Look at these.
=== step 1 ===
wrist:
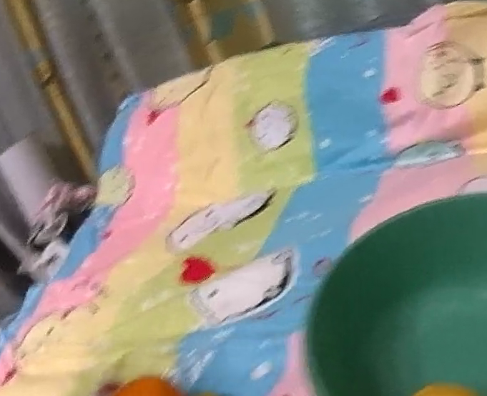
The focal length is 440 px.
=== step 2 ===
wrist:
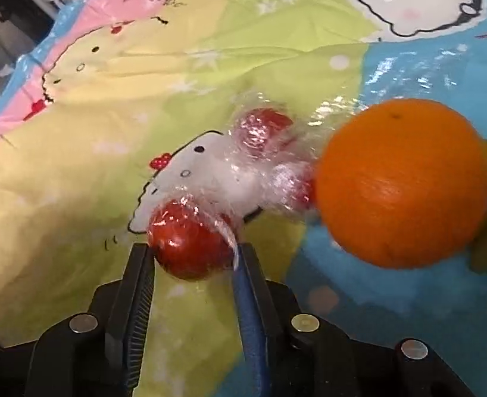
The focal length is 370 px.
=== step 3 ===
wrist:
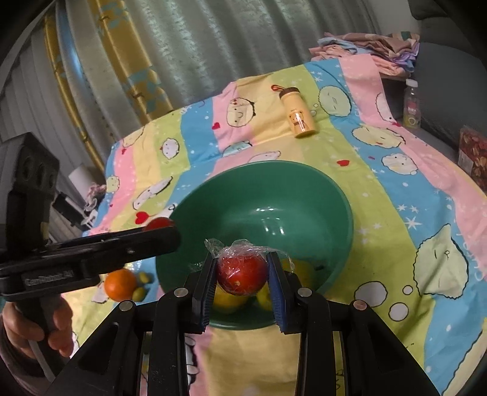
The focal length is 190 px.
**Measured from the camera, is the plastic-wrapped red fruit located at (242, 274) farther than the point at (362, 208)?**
no

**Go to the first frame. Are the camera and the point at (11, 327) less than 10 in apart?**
no

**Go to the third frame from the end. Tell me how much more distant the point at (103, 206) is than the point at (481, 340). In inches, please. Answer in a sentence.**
That's about 23.1 in.

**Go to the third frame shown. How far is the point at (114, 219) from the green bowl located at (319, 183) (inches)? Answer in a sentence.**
It comes to 24.3 in.

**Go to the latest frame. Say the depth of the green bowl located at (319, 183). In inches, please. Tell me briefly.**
Looks like 8.0 in.

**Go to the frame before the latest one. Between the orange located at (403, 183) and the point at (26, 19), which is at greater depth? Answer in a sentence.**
The point at (26, 19) is further away.

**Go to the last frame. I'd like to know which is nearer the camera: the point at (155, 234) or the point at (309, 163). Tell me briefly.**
The point at (155, 234), I think.

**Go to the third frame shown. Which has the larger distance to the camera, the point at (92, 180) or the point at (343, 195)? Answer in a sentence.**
The point at (92, 180), it's more distant.

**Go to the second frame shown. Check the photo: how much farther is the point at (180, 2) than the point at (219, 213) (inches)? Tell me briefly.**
Close to 8.5 in.

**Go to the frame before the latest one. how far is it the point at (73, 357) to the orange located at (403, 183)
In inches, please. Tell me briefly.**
3.8 in or so.

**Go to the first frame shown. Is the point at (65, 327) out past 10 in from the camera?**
yes

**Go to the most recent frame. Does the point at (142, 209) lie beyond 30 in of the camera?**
no

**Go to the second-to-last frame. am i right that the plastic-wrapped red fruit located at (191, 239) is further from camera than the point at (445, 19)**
no

